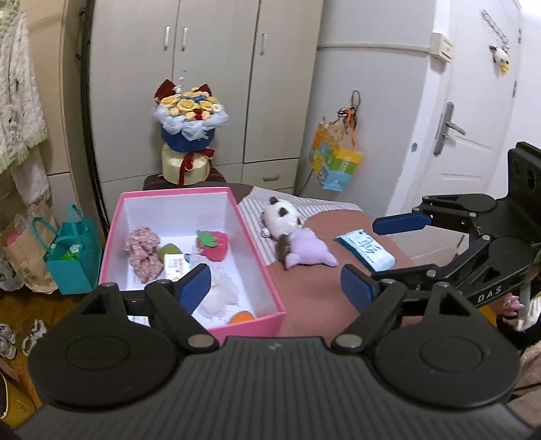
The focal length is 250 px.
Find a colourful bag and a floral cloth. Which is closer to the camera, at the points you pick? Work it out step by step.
Colourful bag: at (335, 162), depth ≈ 96.7 cm
Floral cloth: at (144, 249), depth ≈ 35.7 cm
Depths: 35.7 < 96.7
Closer: floral cloth
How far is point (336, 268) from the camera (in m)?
0.479
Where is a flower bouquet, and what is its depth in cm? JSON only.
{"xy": [189, 135], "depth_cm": 76.7}
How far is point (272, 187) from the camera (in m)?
1.439
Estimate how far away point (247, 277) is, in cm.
37.0
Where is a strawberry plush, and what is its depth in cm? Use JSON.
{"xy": [211, 245], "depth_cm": 43.0}
